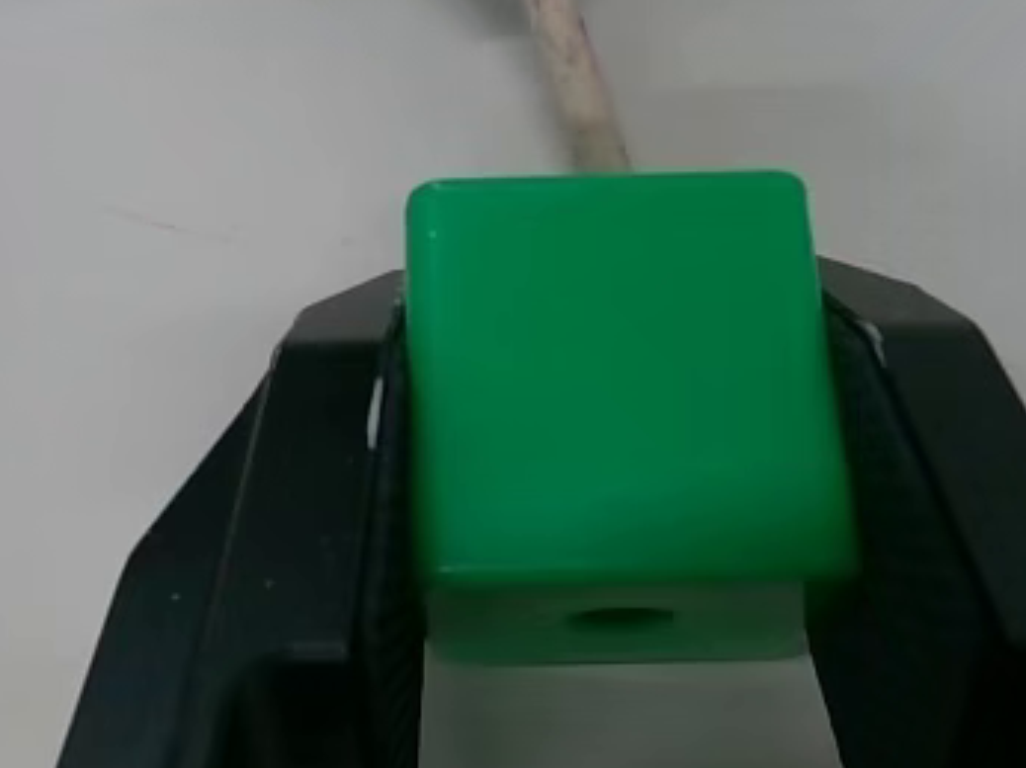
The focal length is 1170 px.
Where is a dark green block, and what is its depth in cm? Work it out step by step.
Pixel: (621, 401)
Edge pixels: (413, 424), (837, 410)
Size in pixels = √((837 − 413)² + (424 − 410)²) = 424 px
Actual size ≈ 2.7 cm
Depth = focal length × actual size / size in pixels = 1170 × 2.7 / 424 = 7.5 cm
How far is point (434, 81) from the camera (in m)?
0.113
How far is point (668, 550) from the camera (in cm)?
7.0
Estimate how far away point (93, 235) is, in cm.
10.8
